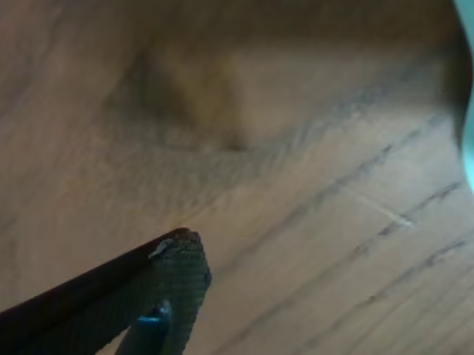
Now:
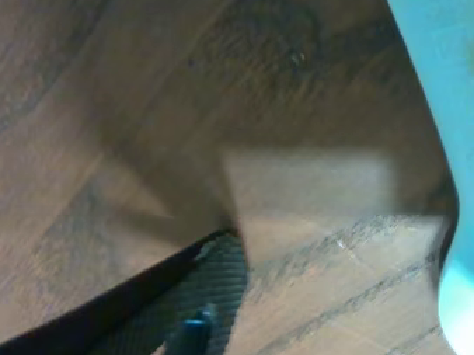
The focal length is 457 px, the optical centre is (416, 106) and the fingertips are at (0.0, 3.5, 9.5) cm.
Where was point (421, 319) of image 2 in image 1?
[425, 184]
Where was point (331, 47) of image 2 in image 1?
out of view
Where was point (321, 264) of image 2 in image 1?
[337, 128]
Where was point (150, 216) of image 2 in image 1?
[182, 93]
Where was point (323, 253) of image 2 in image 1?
[338, 117]
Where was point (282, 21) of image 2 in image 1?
out of view
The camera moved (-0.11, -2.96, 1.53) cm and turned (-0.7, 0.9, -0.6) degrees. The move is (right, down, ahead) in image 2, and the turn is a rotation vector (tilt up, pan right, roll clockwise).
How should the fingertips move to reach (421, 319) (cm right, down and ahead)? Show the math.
Match in image 1: (425, 184)
Lens distortion: small
Without the rotation = (425, 184) rotated by (0.7, -0.9, 0.6) degrees = (417, 178)
Shift in y = 178 - 319 = -141 px
Pixels from centre = 178 - 106 = 72 px
Depth = (focal length * move down - pixels from centre * move ahead) / shift = (457 * (-2.96) - 72 * 1.53) / (-141) = (-1352.72 - 110.16) / (-141) = -1462.88 / (-141) = 10.4 cm
Right of the camera = (x - centre x) * depth / focal length = (421 - 416) * 10.4 / 457 = 0.1 cm
Down from the camera = (y - centre y) * depth / focal length = (319 - 106) * 10.4 / 457 = 4.8 cm
From the fingertips = (right, down, depth) - fingertips = (0.1, 4.8, 10.4) - (0.0, 3.5, 9.5) = (0.1, 1.3, 0.9) cm
Between the fingers? maybe
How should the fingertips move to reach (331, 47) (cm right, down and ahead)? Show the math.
Match in image 1: out of view, so can't triangulate
Estimated depth ~ 7.7 cm
Right of the camera = (x - centre x) * depth / focal length = (331 - 416) * 7.7 / 457 = -1.4 cm
Down from the camera = (y - centre y) * depth / focal length = (47 - 106) * 7.7 / 457 = -1.0 cm
From the fingertips = (right, down, depth) - fingertips = (-1.4, -1.0, 7.7) - (0.0, 3.5, 9.5) = (-1.4, -4.5, -1.8) cm
Between the fingers? no
